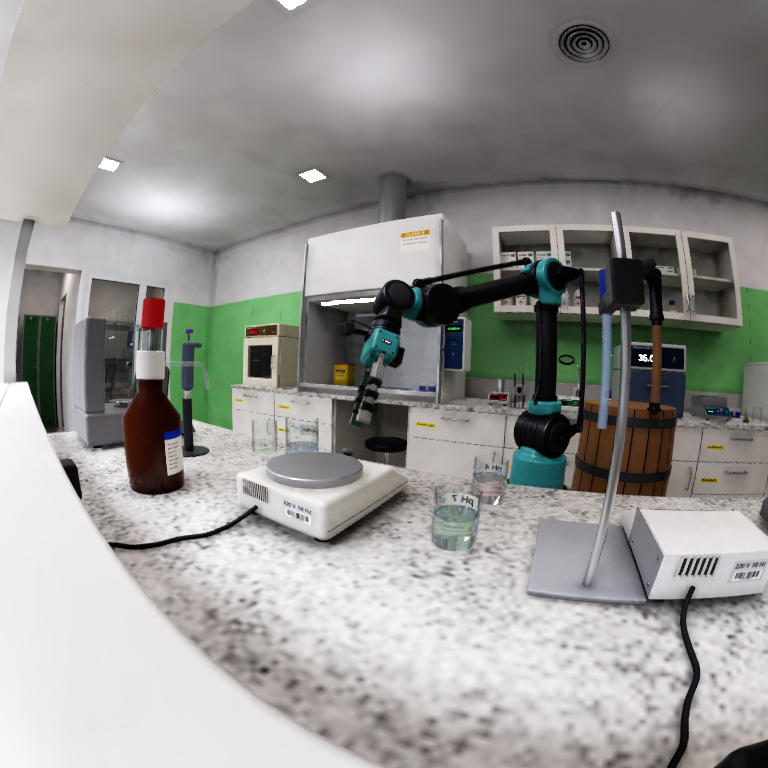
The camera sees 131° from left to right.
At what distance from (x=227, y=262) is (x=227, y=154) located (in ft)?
7.409

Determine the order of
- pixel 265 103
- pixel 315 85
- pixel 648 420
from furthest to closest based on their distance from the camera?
pixel 265 103 > pixel 315 85 > pixel 648 420

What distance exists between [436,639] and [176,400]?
176.75 inches

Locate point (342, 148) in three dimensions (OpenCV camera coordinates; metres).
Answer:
(-0.299, -1.695, 1.999)

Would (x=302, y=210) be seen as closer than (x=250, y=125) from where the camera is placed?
No

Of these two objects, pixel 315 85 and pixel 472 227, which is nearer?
pixel 315 85

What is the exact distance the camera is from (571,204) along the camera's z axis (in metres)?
2.081

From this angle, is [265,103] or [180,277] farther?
[180,277]

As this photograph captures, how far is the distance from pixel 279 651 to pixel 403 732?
0.109 metres

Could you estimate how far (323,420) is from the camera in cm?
241.5

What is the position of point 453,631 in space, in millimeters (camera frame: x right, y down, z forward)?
(56, 200, 217)

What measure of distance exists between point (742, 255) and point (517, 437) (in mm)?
2705

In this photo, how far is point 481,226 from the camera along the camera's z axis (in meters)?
2.445

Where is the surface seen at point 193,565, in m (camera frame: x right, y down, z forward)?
(-0.198, 0.188, 0.275)

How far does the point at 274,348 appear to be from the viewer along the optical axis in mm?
2754

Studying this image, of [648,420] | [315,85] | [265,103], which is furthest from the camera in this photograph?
[265,103]

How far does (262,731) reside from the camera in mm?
31

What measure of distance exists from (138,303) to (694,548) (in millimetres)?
4520

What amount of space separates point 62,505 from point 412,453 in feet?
6.767

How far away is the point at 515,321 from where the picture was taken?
7.745ft

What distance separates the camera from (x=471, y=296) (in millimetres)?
740

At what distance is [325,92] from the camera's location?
1.393m

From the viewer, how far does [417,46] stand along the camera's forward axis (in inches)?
40.63
